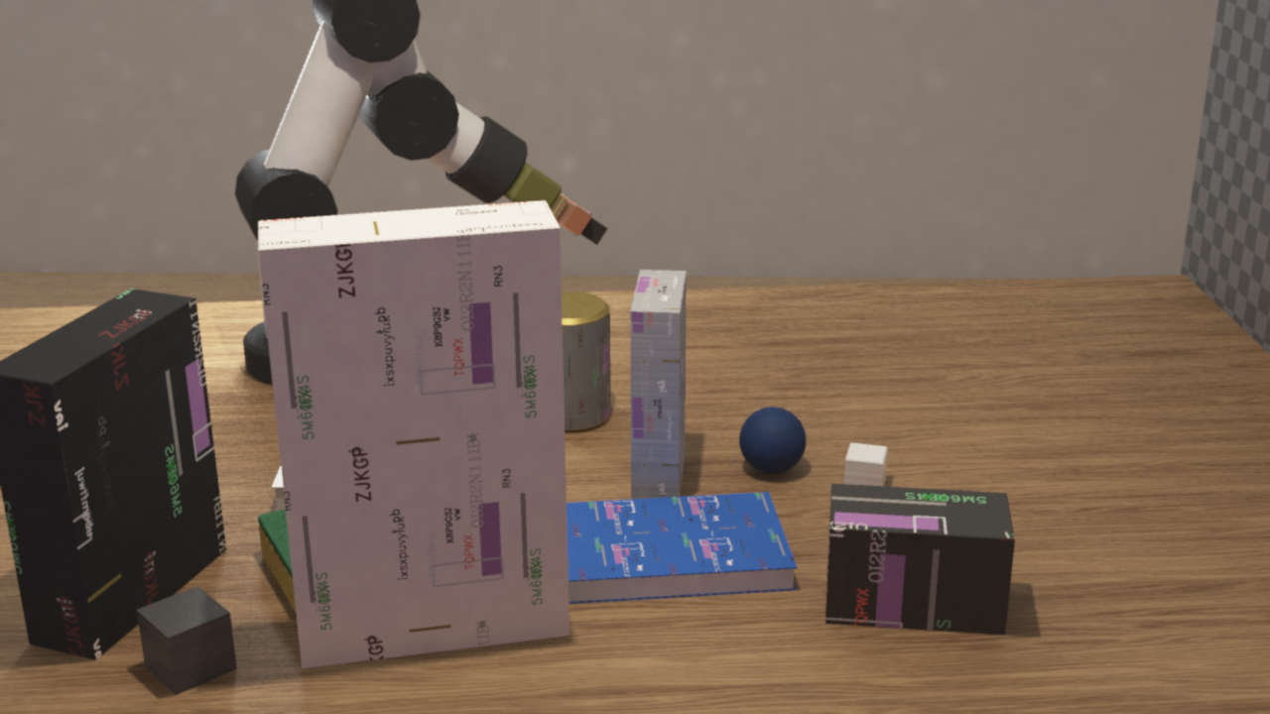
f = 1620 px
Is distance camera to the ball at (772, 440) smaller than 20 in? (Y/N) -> N
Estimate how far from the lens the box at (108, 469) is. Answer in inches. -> 43.6
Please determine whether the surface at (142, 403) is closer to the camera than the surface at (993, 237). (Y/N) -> Y
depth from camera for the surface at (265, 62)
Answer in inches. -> 166.7
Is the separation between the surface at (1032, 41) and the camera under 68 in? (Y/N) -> N
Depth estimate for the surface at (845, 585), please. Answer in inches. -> 45.2
